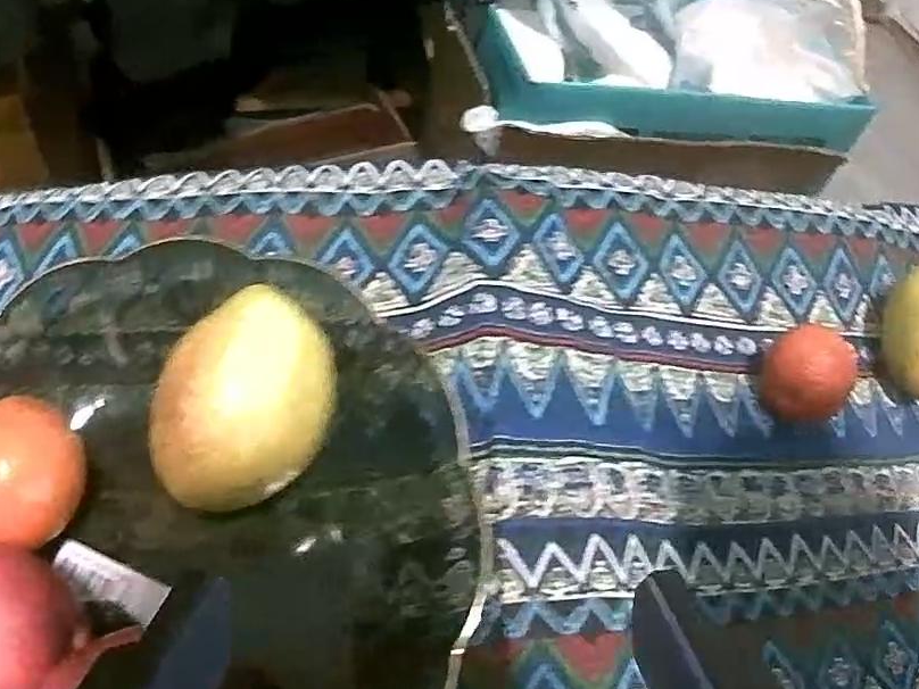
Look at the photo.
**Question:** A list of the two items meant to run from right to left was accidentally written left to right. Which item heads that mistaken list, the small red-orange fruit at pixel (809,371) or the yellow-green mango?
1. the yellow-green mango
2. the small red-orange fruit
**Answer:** 1

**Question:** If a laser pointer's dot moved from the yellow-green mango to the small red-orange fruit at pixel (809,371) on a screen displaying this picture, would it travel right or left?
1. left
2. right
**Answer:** 2

